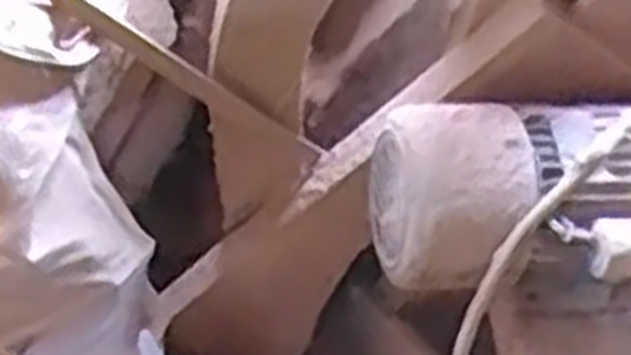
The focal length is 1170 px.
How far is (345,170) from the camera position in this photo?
122.5cm

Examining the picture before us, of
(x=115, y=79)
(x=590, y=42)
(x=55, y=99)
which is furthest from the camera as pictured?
(x=115, y=79)

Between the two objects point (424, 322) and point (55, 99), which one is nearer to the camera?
point (55, 99)

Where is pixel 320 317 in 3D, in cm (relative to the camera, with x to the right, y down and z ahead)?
(0.6, 17.0, 142.4)

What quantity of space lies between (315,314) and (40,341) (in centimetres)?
41.2

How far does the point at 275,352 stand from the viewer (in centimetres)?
138.8

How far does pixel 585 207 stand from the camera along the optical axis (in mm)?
1073

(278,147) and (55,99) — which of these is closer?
(55,99)

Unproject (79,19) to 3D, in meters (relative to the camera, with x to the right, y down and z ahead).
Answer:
(-0.211, -0.141, 1.037)

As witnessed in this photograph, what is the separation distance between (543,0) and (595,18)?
0.180 feet

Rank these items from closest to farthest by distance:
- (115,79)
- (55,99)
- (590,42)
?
1. (55,99)
2. (590,42)
3. (115,79)

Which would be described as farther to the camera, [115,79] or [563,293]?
[115,79]

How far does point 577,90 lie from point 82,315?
528mm

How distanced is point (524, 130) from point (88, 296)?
429 mm

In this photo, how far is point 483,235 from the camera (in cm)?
104.9

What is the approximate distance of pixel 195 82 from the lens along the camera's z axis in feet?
3.818

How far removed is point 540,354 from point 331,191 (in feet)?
0.876

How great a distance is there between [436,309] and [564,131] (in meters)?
0.414

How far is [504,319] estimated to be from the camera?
1163 millimetres

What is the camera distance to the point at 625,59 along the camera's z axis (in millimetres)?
1168

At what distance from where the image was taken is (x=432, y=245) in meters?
1.048

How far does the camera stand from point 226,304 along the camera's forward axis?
132.6cm

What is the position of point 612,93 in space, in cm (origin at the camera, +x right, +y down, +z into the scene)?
(29.2, -8.2, 118.7)
